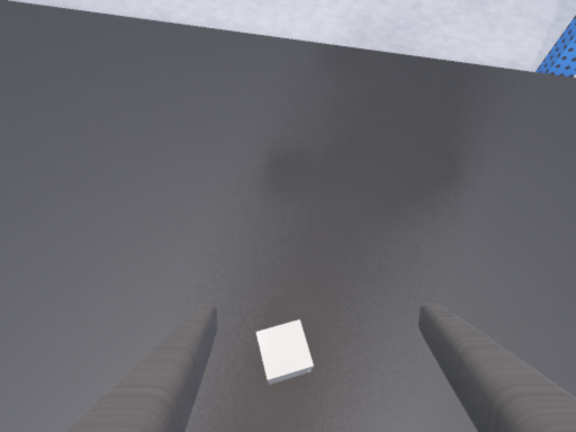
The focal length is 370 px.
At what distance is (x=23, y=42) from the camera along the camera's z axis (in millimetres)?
396

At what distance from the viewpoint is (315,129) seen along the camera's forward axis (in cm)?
33.8

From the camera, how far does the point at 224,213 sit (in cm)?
29.3

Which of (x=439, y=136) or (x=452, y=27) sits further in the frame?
(x=452, y=27)

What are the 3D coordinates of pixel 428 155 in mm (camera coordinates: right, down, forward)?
(124, -53, 325)

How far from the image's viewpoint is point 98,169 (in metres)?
0.31

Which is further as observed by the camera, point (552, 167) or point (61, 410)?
point (552, 167)

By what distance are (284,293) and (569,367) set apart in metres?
0.19

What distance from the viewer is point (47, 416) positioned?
22.0 centimetres

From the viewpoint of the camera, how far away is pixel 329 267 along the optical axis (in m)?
0.27

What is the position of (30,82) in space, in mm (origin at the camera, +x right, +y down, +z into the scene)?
(-256, -133, 365)

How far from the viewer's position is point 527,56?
1.68 metres

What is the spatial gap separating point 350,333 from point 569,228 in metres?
0.20

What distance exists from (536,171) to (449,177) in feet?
0.25

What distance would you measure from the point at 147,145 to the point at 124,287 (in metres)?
0.13

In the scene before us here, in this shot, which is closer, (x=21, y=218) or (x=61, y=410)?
(x=61, y=410)

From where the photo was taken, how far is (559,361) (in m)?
0.24
